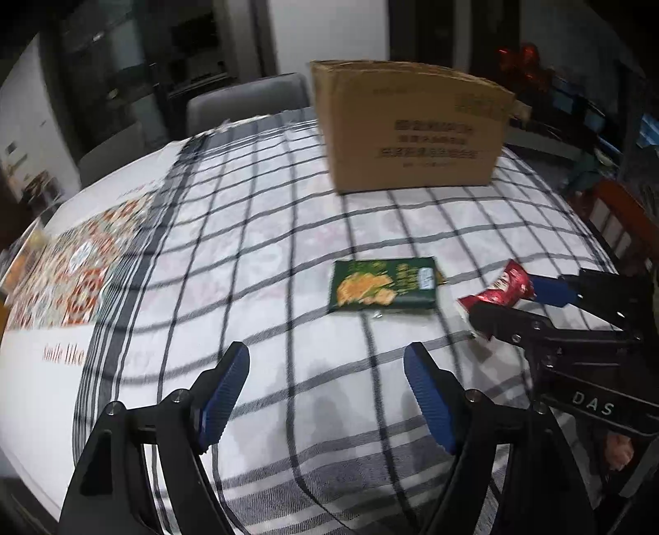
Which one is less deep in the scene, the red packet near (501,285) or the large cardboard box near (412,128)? Between the large cardboard box near (412,128) and the red packet near (501,285), the nearer to the camera turns out to be the red packet.
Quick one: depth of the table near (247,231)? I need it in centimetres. In camera coordinates, the table near (247,231) has a depth of 27.0 cm.
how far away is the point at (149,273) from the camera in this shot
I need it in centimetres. The point at (149,273) has a depth from the camera of 24.7 cm.
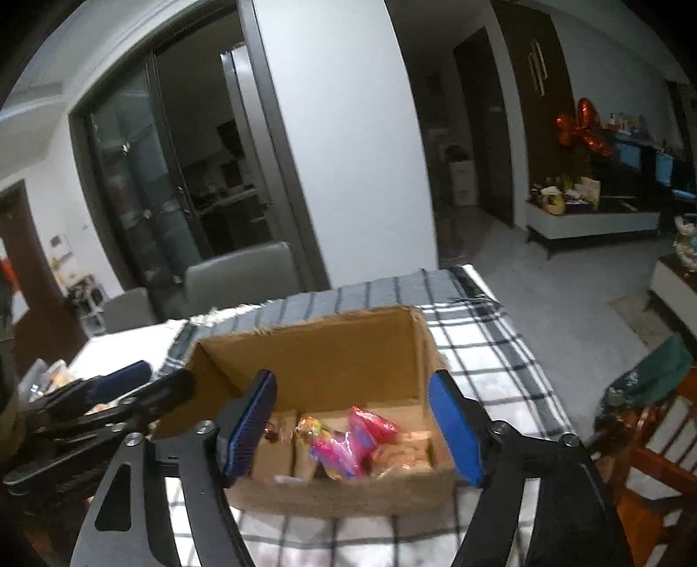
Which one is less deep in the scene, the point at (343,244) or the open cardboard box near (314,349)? Between the open cardboard box near (314,349) and the point at (343,244), the nearer to the camera turns out to be the open cardboard box near (314,349).
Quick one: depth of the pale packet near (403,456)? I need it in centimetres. In camera coordinates, the pale packet near (403,456) has a depth of 23.4 cm.
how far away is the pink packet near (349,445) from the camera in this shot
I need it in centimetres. The pink packet near (349,445) has a depth from the camera of 24.2 cm.
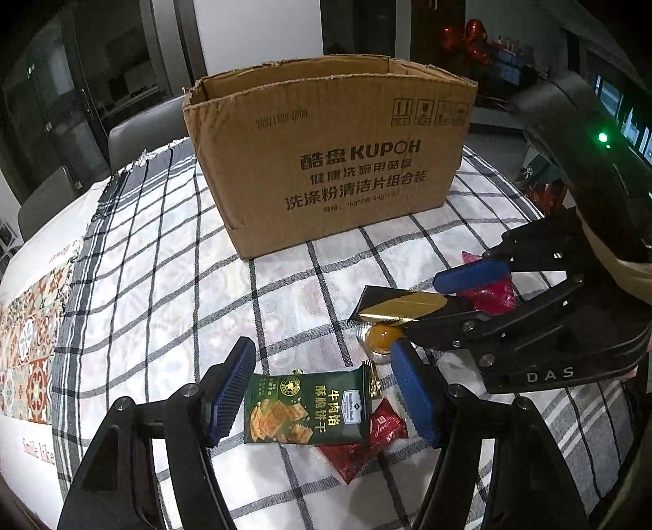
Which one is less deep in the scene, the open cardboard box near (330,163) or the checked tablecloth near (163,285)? Between the checked tablecloth near (163,285) and the open cardboard box near (330,163), the nearer to the camera turns out to be the open cardboard box.
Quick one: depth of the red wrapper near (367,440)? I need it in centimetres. In camera coordinates, the red wrapper near (367,440) has a depth of 12.4 cm.
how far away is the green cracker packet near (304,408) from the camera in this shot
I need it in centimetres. The green cracker packet near (304,408) has a depth from the camera of 13.9 cm.
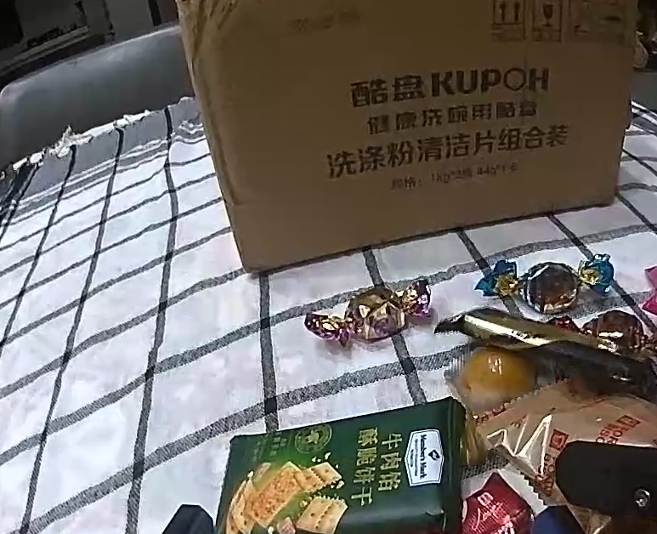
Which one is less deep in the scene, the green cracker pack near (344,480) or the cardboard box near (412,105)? Between the cardboard box near (412,105) and the green cracker pack near (344,480), the nearer to the camera turns out to be the green cracker pack.
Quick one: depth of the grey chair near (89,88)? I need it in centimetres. In camera coordinates, the grey chair near (89,88) has a depth of 67.2 cm.
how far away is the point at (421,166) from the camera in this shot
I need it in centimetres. The point at (421,166) has a depth from the camera of 26.4 cm.
